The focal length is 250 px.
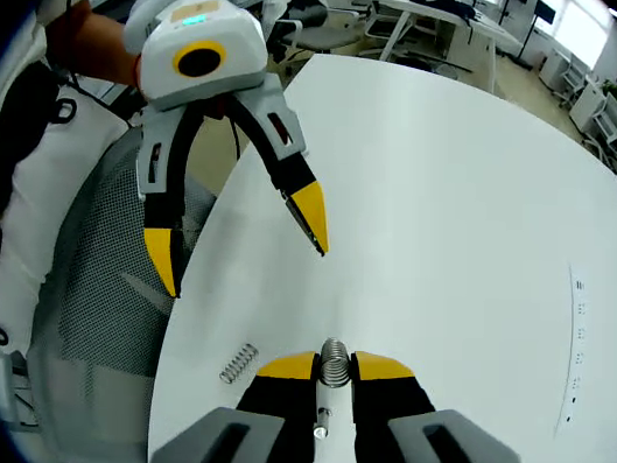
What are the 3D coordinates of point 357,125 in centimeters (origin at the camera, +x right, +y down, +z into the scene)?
(7.8, -17.9, 38.0)

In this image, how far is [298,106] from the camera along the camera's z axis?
0.414 m

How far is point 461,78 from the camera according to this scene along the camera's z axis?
5.770 feet

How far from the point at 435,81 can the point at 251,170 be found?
481 mm

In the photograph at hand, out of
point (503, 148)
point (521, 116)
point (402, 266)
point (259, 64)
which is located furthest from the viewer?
point (521, 116)

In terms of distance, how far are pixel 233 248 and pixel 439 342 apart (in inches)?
10.49

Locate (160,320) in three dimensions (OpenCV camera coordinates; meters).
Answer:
(-0.216, 0.123, 0.291)

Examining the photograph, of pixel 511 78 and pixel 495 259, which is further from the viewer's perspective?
pixel 511 78

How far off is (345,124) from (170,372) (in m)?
0.446

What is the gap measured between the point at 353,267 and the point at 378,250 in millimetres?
37

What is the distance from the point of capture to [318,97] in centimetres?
42.5

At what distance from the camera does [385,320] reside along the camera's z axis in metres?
0.244

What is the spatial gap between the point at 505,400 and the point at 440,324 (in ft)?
0.498

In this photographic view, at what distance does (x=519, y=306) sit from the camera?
0.740 ft

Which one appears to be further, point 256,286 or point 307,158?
point 307,158

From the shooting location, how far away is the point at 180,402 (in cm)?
21.3

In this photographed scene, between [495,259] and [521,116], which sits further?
[521,116]

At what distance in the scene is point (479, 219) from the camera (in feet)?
0.939

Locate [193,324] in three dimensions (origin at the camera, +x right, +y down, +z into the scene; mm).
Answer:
(-141, 109, 257)

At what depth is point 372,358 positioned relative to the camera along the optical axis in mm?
96

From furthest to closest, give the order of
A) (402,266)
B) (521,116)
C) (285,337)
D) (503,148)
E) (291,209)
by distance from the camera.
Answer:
(521,116) > (503,148) > (402,266) > (285,337) > (291,209)

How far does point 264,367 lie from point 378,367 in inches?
1.80

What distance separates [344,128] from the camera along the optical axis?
0.377m
